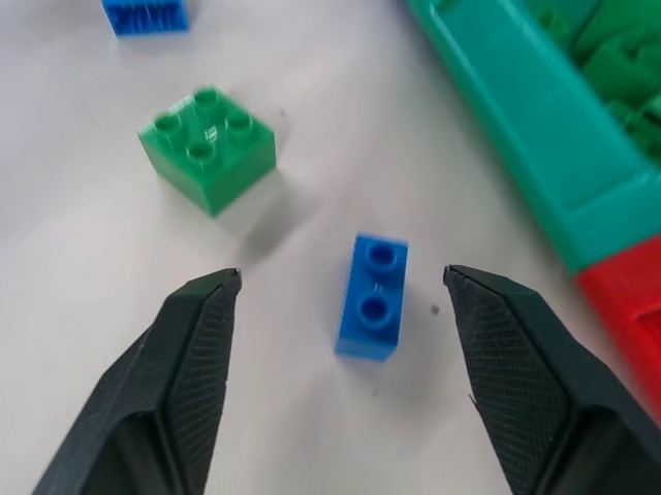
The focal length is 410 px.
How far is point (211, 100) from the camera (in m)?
0.14
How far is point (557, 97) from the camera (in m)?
0.12
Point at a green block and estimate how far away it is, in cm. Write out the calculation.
Pixel: (205, 144)
Endpoints: (176, 104), (245, 190)
Apparent span = √((245 − 176)² + (190 − 104)²) = 110 px
Actual span ≈ 3.7 cm
Distance = focal length × actual span / apparent span = 410 × 3.7 / 110 = 13.8 cm
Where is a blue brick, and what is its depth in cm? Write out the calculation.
Pixel: (368, 332)
Endpoints: (364, 357), (386, 239)
Apparent span = √((386 − 364)² + (357 − 239)²) = 120 px
Actual span ≈ 3.5 cm
Distance = focal length × actual span / apparent span = 410 × 3.5 / 120 = 12.0 cm
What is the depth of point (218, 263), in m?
0.14
